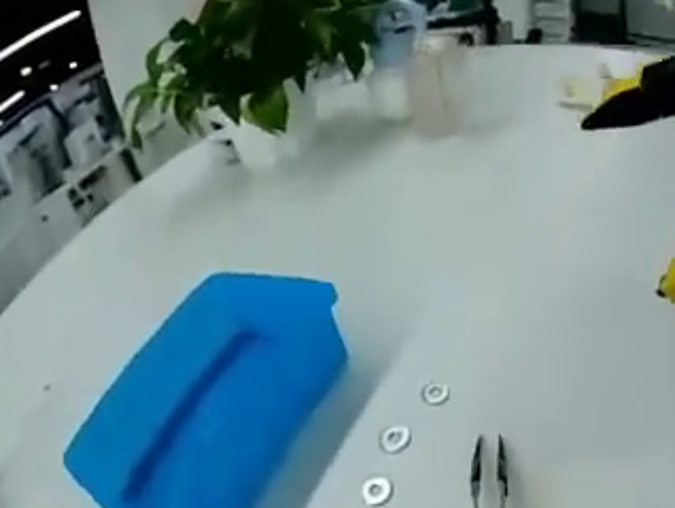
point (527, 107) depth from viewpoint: 0.656 m
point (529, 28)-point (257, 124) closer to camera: Point (257, 124)
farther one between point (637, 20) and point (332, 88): Point (637, 20)
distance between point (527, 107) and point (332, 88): 0.650 m
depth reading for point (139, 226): 0.717 m
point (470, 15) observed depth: 1.636 m
